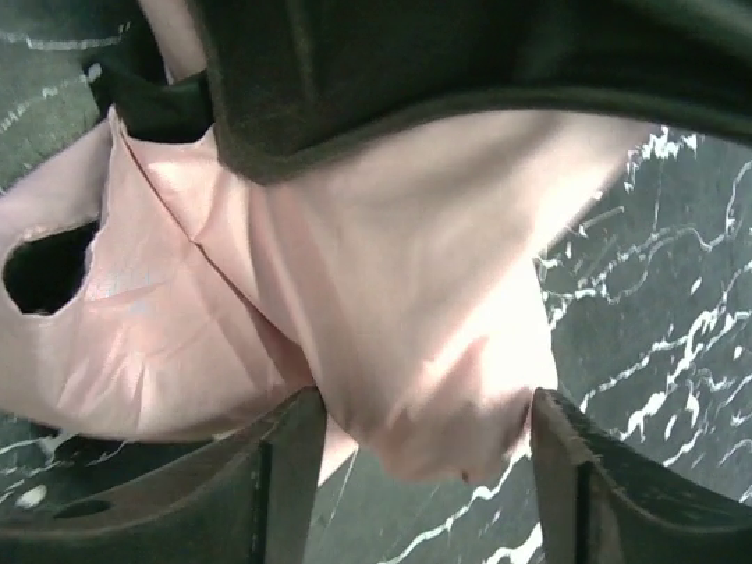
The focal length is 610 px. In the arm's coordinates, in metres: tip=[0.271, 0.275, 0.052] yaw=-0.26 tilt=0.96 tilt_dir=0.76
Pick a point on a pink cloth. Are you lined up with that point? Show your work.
Pink cloth: pixel (340, 280)
Where the gripper would land if lowered vertically: (426, 400)
Error right in the image ≈ -0.024 m
Error up in the image ≈ 0.030 m
Image right, in the arm's axes = (cos(yaw), sin(yaw)) = (cos(-0.26), sin(-0.26)) = (0.966, -0.257)
Image up, in the arm's axes = (-sin(yaw), cos(yaw)) = (0.257, 0.966)
Move = error right × image right + error up × image up = -0.024 × (0.966, -0.257) + 0.030 × (0.257, 0.966) = (-0.015, 0.035) m
New position = tip + move = (0.271, 0.275) + (-0.015, 0.035) = (0.256, 0.310) m
Distance to move = √((-0.015)² + 0.035²) = 0.038 m
Lined up (within 0.02 m)? 0.038 ≥ 0.02, so no
